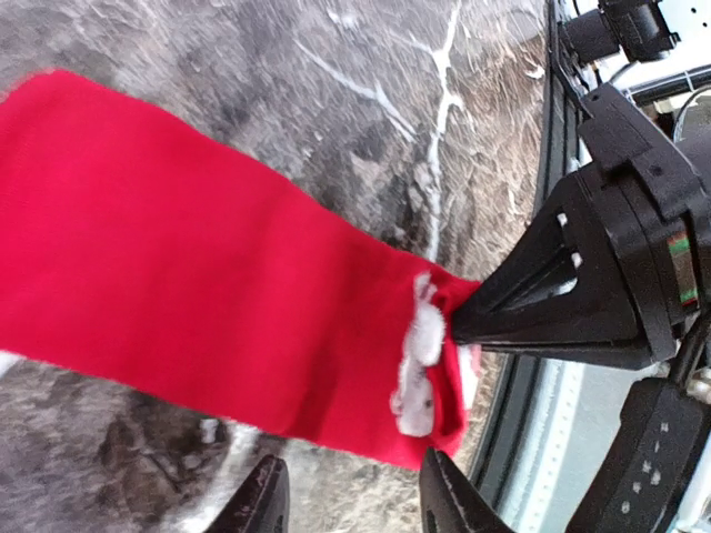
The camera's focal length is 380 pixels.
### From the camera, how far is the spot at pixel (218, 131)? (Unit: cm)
11.7 cm, roughly.

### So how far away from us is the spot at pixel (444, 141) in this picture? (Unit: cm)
The spot at pixel (444, 141) sits about 18.7 cm away.

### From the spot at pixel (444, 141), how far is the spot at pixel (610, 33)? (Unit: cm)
About 33.6 cm.

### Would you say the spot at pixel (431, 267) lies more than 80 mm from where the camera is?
Yes

